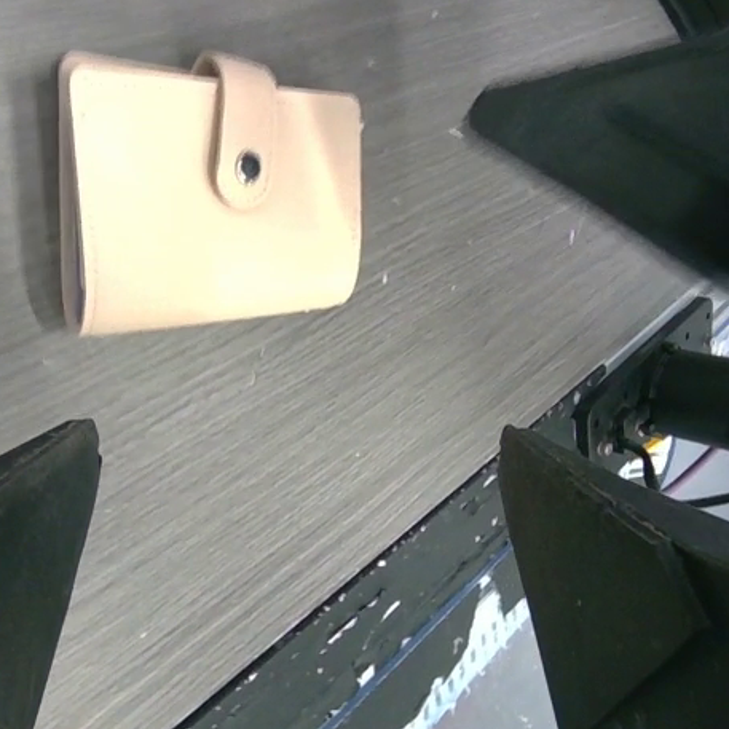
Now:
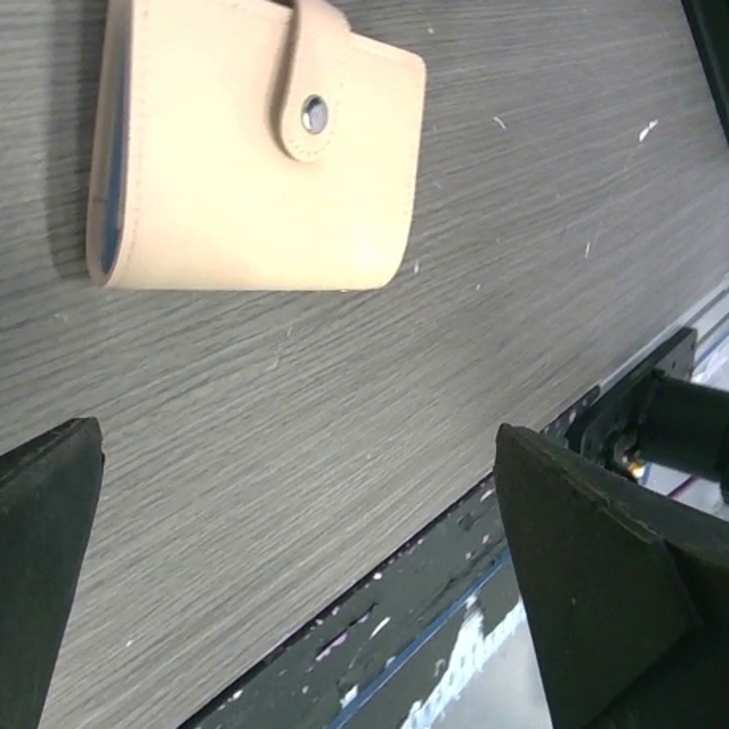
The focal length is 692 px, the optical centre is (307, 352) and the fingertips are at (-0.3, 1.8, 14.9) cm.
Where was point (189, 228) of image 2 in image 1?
[147, 281]
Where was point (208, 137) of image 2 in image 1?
[152, 202]
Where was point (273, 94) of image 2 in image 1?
[208, 156]
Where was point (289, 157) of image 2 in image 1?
[229, 207]
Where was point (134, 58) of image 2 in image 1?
[77, 151]
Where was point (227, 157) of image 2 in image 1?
[172, 216]
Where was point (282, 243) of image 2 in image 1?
[234, 281]
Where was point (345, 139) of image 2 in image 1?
[282, 183]
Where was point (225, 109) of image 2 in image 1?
[166, 176]
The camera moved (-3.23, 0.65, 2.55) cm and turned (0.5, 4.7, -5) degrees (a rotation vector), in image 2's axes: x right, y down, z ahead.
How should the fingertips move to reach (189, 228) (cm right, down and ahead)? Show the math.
Match in image 1: (147, 281)
Lens distortion: small
Without the rotation = (147, 281) rotated by (-0.5, -4.7, 5) degrees = (93, 269)
Shift in x = 93 - 189 = -96 px
Pixels from centre = 93 - 307 = -214 px
Depth = (focal length * move right - pixels from centre * move ahead) / shift = (692 * (-3.23) - (-214) * 2.55) / (-96) = (-2235.16 - (-545.7)) / (-96) = -1689.46 / (-96) = 17.6 cm
Right of the camera = (x - centre x) * depth / focal length = (189 - 307) * 17.6 / 692 = -3.0 cm
Down from the camera = (y - centre y) * depth / focal length = (228 - 352) * 17.6 / 692 = -3.2 cm
Offset = (right, down, depth) - fingertips = (-3.0, -3.2, 17.6) - (-0.3, 1.8, 14.9) = (-2.7, -5.0, 2.7) cm
Between the fingers? no
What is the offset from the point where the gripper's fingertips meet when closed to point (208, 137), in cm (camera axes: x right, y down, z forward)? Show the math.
Match in image 1: (152, 202)
Lens distortion: small
Without the rotation = (152, 202) rotated by (-0.5, -4.7, 5) degrees = (105, 189)
Shift in x = 105 - 208 = -103 px
Pixels from centre = 105 - 307 = -202 px
Depth = (focal length * move right - pixels from centre * move ahead) / shift = (692 * (-3.23) - (-202) * 2.55) / (-103) = (-2235.16 - (-515.1)) / (-103) = -1720.06 / (-103) = 16.7 cm
Right of the camera = (x - centre x) * depth / focal length = (208 - 307) * 16.7 / 692 = -2.4 cm
Down from the camera = (y - centre y) * depth / focal length = (137 - 352) * 16.7 / 692 = -5.2 cm
Offset = (right, down, depth) - fingertips = (-2.4, -5.2, 16.7) - (-0.3, 1.8, 14.9) = (-2.1, -7.0, 1.8) cm
Between the fingers? no
